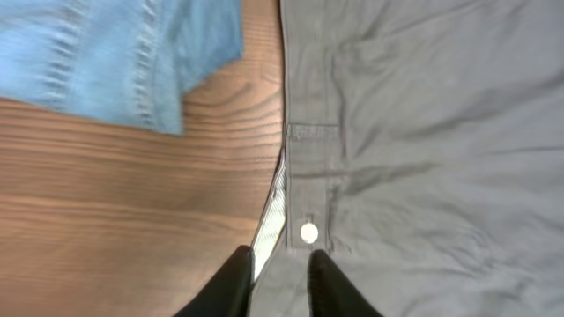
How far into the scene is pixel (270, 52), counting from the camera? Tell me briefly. That's 25.2 centimeters.
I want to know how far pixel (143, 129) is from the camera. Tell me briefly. 24.7 centimeters.
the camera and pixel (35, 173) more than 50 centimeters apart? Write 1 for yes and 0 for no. 0
